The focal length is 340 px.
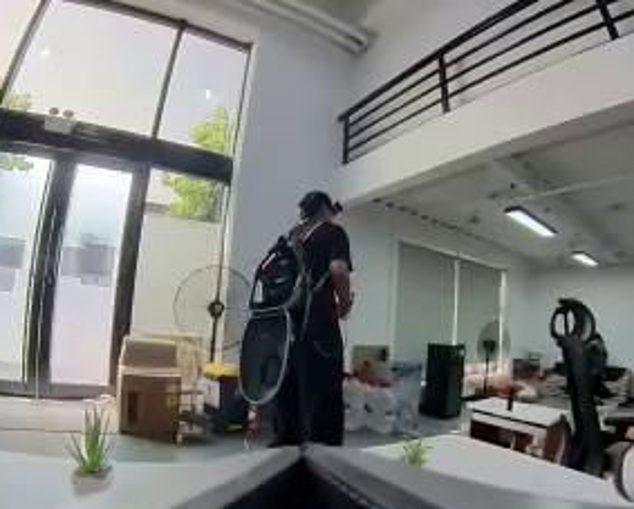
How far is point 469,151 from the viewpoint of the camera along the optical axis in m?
2.626

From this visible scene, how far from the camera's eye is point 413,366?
366.7 cm

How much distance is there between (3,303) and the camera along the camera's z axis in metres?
2.336

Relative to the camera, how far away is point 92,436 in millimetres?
369

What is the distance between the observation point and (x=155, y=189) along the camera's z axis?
3205 millimetres

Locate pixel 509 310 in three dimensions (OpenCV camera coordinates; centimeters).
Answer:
(363.5, 100.5, 586.1)

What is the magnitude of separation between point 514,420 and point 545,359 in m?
4.774

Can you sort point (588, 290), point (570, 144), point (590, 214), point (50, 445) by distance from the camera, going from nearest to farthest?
point (50, 445) → point (570, 144) → point (590, 214) → point (588, 290)

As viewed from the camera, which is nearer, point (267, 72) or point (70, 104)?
point (70, 104)

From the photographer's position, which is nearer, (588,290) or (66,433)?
(66,433)

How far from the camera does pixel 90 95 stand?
2.909 metres

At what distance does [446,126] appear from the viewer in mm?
2845

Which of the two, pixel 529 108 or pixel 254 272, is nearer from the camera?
pixel 529 108

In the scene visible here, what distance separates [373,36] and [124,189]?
11.971 feet

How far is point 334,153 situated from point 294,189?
0.807m

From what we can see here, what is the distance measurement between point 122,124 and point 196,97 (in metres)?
0.906

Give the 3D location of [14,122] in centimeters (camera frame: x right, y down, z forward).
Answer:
(-283.8, -132.9, 243.9)

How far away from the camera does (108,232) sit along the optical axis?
2.917 metres

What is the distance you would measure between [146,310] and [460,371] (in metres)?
3.751

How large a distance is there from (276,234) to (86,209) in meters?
1.947

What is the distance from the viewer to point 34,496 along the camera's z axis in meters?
0.305

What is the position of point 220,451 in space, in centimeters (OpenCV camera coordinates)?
(-66.4, 137.3, 206.1)

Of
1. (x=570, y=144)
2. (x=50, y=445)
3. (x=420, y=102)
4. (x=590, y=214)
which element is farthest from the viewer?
(x=590, y=214)
